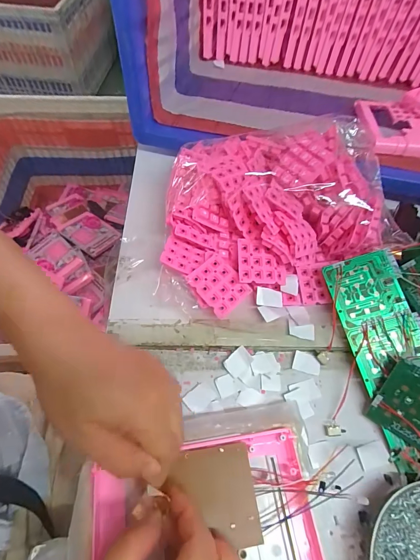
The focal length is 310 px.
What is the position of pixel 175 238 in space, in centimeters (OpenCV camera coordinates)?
(-4.1, -4.9, 36.9)

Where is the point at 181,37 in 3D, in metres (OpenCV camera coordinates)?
(-0.045, -0.384, 0.494)

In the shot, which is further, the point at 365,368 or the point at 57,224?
the point at 57,224

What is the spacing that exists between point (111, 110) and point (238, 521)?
1.115m

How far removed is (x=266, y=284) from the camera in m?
0.352

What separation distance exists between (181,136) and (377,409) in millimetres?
423

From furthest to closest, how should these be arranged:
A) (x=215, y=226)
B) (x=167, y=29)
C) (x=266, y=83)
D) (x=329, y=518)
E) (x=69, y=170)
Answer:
1. (x=69, y=170)
2. (x=266, y=83)
3. (x=167, y=29)
4. (x=215, y=226)
5. (x=329, y=518)

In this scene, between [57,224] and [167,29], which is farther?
[57,224]

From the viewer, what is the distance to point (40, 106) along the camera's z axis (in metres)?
0.999

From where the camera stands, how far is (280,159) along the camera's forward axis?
0.367 meters

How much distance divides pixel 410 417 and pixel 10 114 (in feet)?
4.204

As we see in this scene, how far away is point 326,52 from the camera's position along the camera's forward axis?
1.846 ft

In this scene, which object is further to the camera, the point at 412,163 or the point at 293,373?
the point at 412,163

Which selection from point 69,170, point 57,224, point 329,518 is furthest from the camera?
point 69,170

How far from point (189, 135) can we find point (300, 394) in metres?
0.376

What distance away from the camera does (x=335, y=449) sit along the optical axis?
29.9cm

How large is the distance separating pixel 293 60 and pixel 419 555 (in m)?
0.709

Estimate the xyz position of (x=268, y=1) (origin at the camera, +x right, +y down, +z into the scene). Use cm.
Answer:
(9.9, -47.2, 53.0)

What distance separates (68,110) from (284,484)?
3.832 ft

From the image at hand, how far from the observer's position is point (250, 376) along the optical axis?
326mm

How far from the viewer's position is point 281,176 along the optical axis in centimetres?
36.3

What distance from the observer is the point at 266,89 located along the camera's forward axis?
552 millimetres

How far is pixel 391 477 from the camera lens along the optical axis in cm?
28.7
